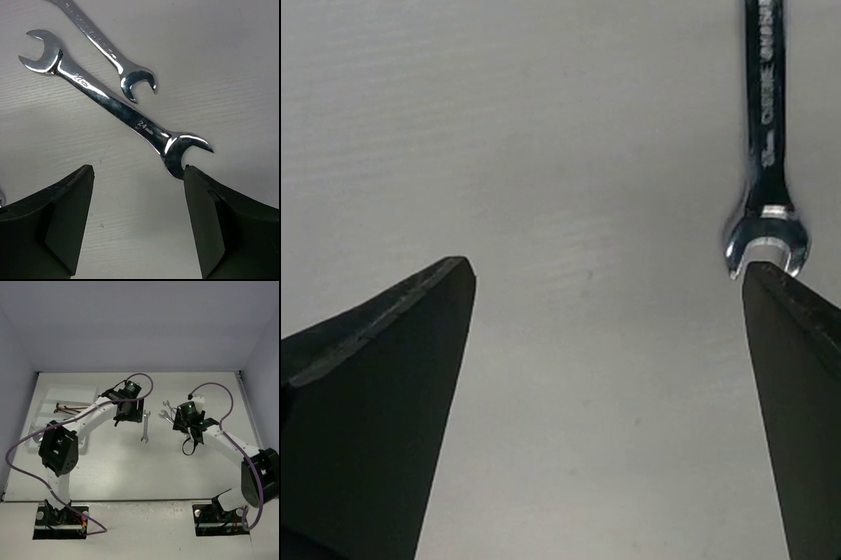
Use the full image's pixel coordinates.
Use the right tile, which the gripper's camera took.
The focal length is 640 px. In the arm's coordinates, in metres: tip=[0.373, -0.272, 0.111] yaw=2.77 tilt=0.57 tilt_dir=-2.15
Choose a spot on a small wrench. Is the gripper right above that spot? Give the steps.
Small wrench: at (765, 42)
Where the gripper would land: (586, 168)
Offset right in the image ≈ 0.063 m
Offset up in the image ≈ 0.045 m
Image right, in the arm's axes = (cos(yaw), sin(yaw)) = (cos(2.77), sin(2.77)) = (-0.932, 0.363)
Image up, in the arm's axes = (-sin(yaw), cos(yaw)) = (-0.363, -0.932)
Move = offset right · image right + offset up · image up = 0.063 · (-0.932, 0.363) + 0.045 · (-0.363, -0.932) = (-0.075, -0.019) m
Target = tip + move = (0.373, -0.272) + (-0.075, -0.019) = (0.298, -0.291) m
Length of the move = √((-0.075)² + (-0.019)²) = 0.077 m
Lined up (within 0.02 m)? 0.077 ≥ 0.02, so no
